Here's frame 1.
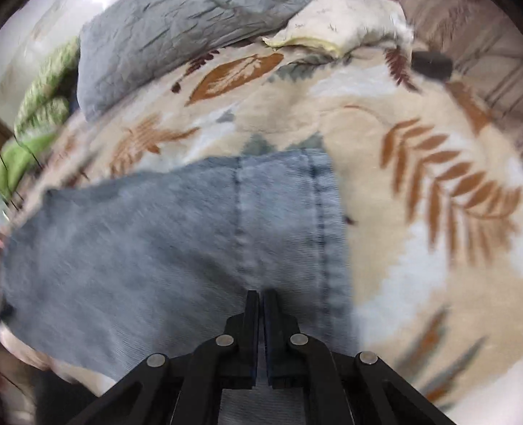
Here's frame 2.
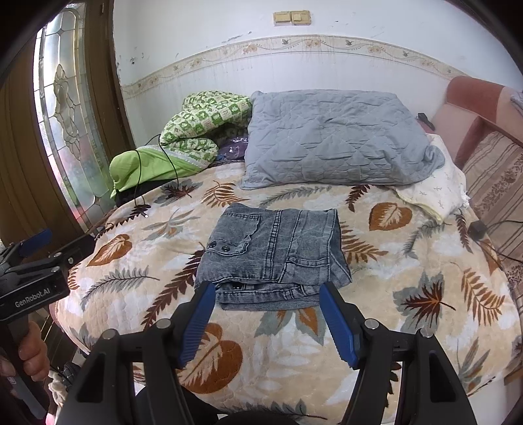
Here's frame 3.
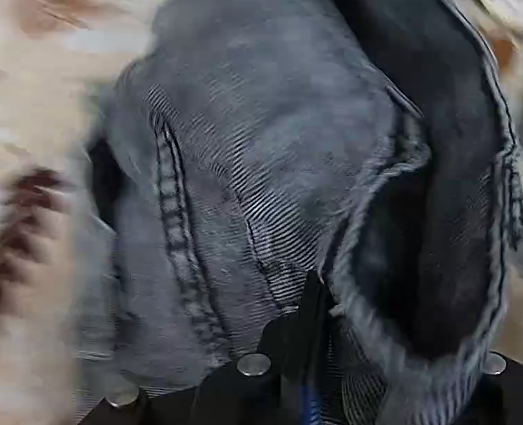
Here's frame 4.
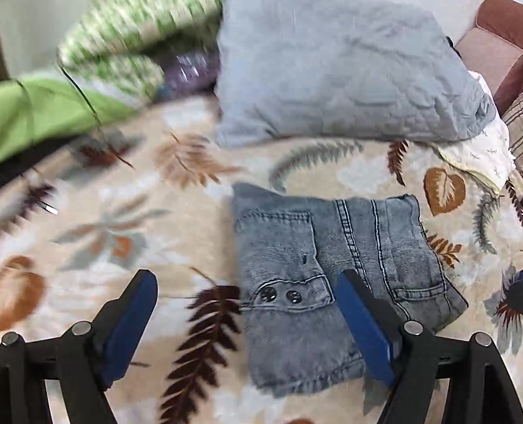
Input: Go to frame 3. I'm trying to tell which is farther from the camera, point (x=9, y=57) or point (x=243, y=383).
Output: point (x=9, y=57)
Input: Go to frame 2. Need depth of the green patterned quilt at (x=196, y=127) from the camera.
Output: 637 millimetres
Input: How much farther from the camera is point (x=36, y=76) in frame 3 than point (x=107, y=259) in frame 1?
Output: 202 millimetres
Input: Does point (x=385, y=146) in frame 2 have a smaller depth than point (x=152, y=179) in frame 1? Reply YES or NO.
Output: NO
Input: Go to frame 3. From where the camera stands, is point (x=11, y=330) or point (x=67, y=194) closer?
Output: point (x=11, y=330)
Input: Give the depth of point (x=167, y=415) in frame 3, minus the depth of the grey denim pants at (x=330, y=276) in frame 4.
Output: -176 millimetres
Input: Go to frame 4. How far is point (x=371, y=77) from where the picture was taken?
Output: 441 millimetres
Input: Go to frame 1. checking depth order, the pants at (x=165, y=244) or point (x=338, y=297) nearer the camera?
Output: point (x=338, y=297)
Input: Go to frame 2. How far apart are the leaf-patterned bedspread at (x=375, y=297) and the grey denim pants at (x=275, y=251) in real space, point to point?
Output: 188 millimetres
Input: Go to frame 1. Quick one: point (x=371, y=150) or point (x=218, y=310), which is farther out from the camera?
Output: point (x=371, y=150)
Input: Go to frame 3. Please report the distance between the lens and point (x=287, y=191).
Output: 129 millimetres
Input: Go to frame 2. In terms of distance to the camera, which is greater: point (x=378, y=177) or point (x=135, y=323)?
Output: point (x=378, y=177)
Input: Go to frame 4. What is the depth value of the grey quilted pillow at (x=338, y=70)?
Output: 440 millimetres
